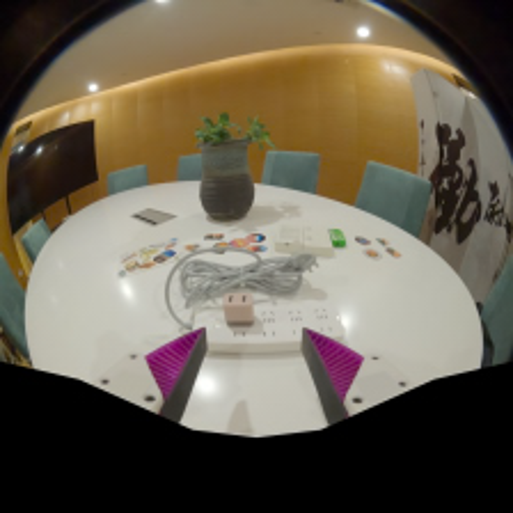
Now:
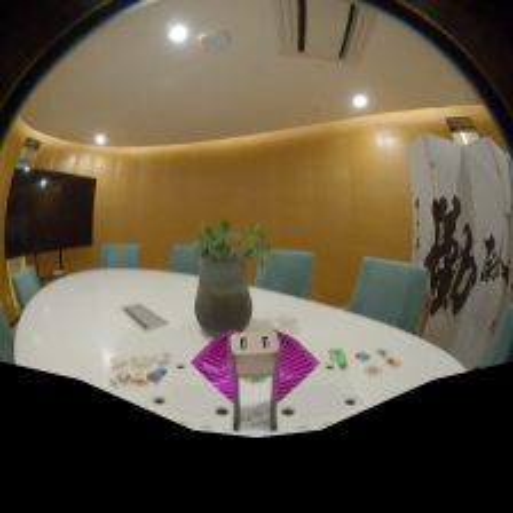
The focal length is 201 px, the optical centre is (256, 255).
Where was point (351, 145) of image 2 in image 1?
[357, 65]
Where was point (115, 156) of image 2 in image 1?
[110, 96]
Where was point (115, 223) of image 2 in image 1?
[118, 153]
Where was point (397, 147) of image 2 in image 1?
[403, 74]
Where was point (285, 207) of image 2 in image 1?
[290, 115]
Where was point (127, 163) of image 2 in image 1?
[123, 98]
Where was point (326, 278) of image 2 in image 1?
[334, 184]
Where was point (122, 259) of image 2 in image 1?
[129, 181]
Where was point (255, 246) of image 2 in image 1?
[254, 133]
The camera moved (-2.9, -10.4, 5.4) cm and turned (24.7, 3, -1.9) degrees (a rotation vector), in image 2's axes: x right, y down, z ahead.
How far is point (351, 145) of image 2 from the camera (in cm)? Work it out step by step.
Match in image 1: (357, 65)
Lens distortion: too large to triangulate
Depth ≈ 210.6 cm
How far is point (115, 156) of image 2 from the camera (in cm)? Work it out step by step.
Match in image 1: (110, 96)
Lens distortion: too large to triangulate
Depth ≈ 243.0 cm
